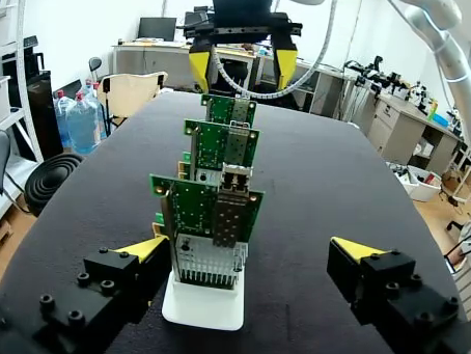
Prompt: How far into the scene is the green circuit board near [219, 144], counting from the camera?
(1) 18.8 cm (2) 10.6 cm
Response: 1

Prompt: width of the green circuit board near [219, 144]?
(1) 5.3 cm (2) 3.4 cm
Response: 1

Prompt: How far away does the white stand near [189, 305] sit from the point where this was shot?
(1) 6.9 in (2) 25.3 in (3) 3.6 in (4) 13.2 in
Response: 1

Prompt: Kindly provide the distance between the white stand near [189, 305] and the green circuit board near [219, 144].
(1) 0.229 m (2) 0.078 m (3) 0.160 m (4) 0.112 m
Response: 3

